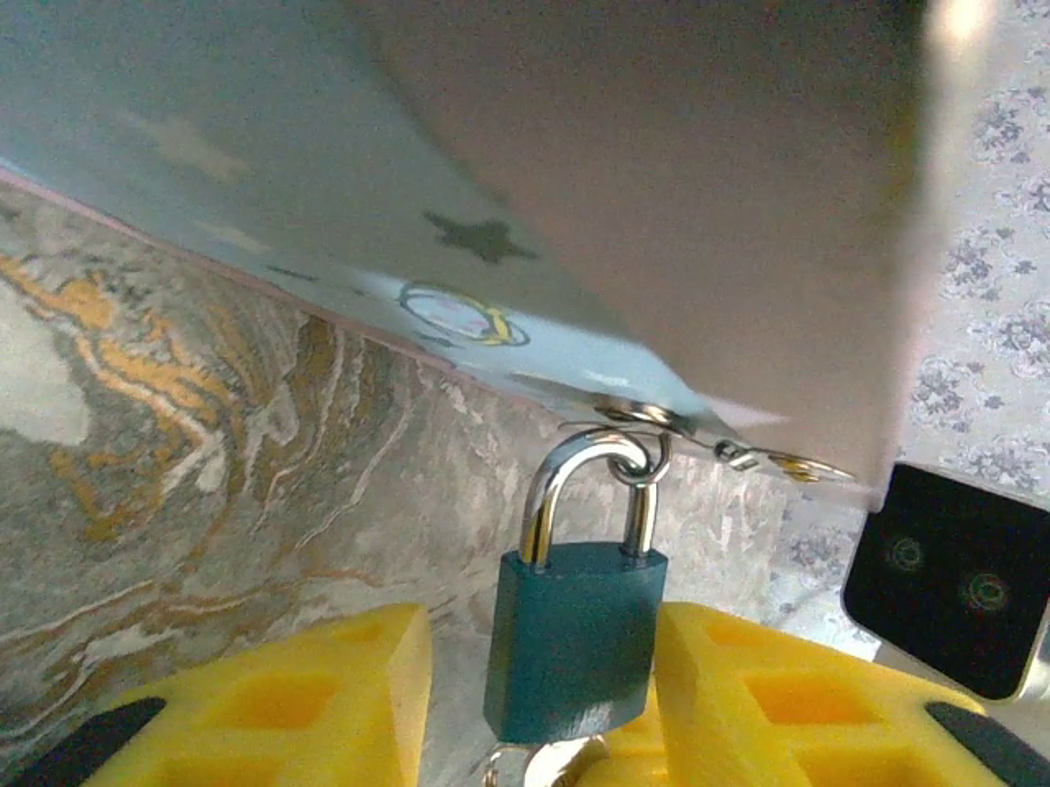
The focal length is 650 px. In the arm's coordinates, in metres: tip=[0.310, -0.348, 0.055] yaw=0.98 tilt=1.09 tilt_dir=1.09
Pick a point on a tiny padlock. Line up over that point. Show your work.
Tiny padlock: pixel (575, 640)
Spot straight below the gripper: (534, 632)
Error right in the image: about -0.005 m (measured parallel to the ground, though from here the point appears right of the landing spot)
Error up in the image: about 0.006 m
Image right, in the arm's axes = (cos(yaw), sin(yaw)) = (cos(0.98), sin(0.98)) = (0.557, 0.830)
Image up, in the arm's axes = (-sin(yaw), cos(yaw)) = (-0.830, 0.557)
Move = error right * image right + error up * image up = -0.005 * (0.557, 0.830) + 0.006 * (-0.830, 0.557) = (-0.008, -0.001) m
Target = tip + move = (0.310, -0.348) + (-0.008, -0.001) = (0.302, -0.349) m
Length of the move = sqrt((-0.008)^2 + (-0.001)^2) = 0.008 m
Lined up already (within 0.02 m)? 0.008 < 0.02, so yes
